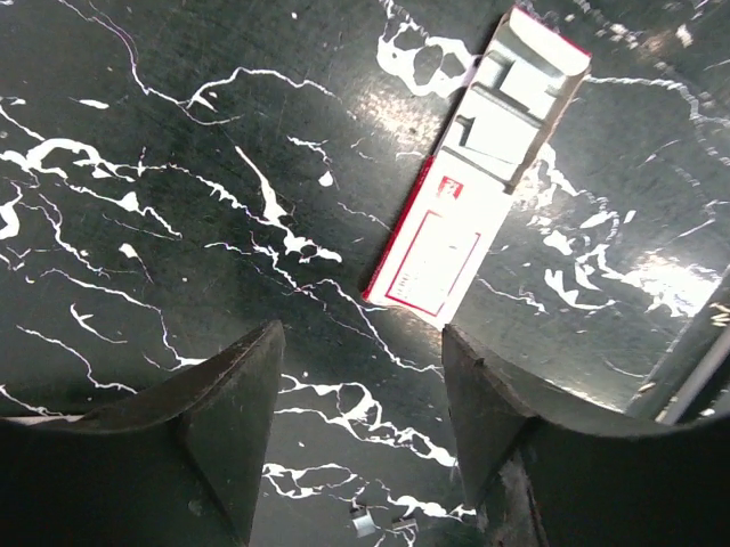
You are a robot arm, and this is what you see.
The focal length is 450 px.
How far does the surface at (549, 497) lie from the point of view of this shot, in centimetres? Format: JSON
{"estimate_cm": 6.5}
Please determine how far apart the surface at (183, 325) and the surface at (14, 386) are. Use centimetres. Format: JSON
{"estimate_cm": 8.4}
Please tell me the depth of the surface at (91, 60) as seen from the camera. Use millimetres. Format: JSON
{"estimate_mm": 170}
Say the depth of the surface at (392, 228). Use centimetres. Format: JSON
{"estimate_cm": 19.9}
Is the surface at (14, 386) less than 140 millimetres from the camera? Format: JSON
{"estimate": false}
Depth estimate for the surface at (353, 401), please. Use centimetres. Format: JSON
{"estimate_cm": 22.0}
